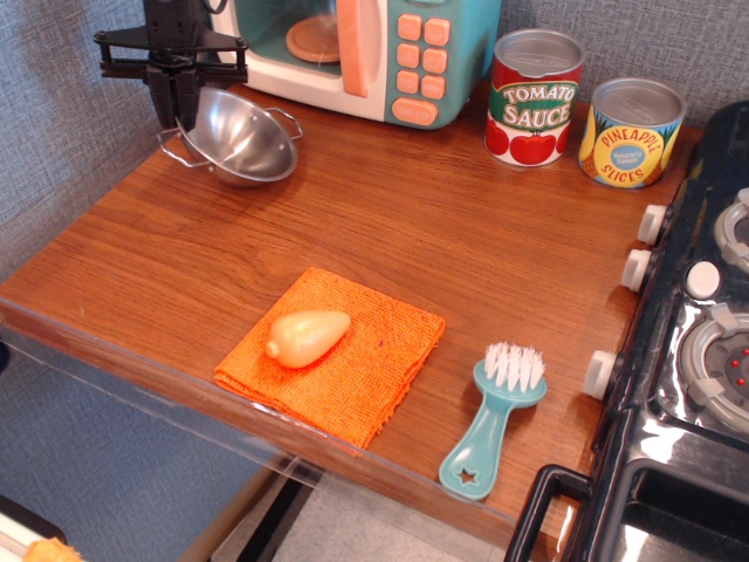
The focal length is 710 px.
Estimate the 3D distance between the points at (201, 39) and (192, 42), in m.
0.009
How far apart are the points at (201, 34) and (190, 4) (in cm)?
2.6
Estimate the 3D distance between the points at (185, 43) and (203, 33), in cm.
2.5
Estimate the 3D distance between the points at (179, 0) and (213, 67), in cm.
5.4
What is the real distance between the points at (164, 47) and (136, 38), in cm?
2.3
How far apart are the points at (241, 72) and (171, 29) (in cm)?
5.5
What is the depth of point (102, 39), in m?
0.483
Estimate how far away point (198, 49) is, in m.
0.487
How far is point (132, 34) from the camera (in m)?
0.491
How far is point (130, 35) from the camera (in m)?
0.490
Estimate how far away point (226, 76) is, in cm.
50.9
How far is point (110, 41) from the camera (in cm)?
48.1
